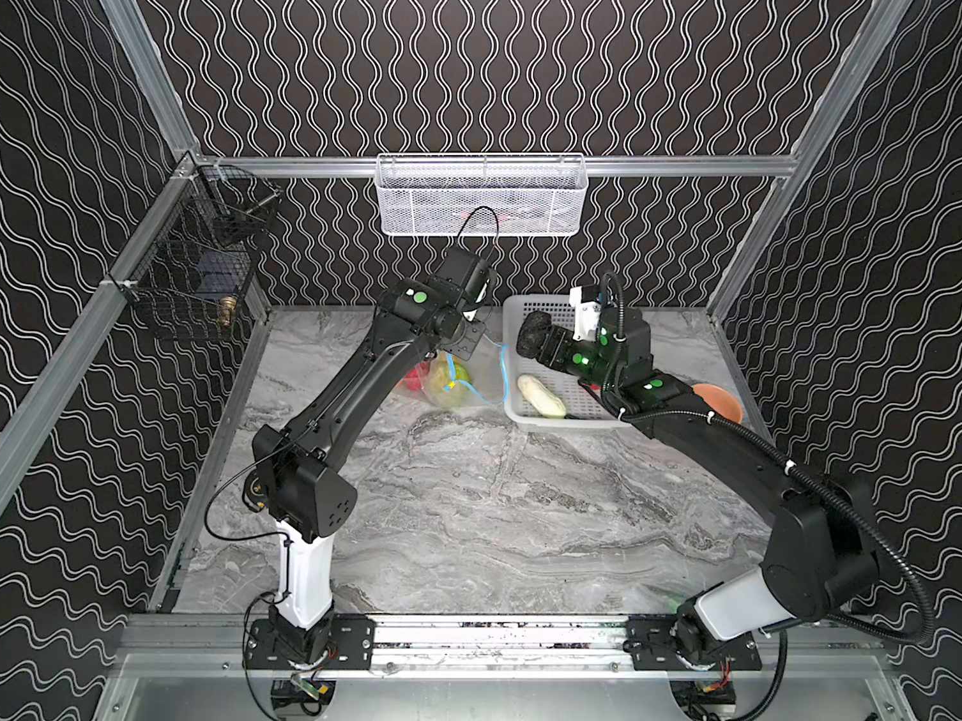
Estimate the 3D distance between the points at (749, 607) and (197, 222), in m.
1.155
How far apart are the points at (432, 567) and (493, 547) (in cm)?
11.4
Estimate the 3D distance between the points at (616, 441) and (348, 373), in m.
0.668
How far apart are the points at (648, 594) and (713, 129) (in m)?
0.865
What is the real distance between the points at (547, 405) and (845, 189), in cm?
65.9
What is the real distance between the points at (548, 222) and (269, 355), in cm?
71.5
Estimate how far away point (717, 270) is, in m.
1.174
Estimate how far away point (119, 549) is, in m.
0.757
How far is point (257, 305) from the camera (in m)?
1.226
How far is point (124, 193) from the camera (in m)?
0.772
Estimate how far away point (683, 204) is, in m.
1.040
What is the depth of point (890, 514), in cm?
73.4
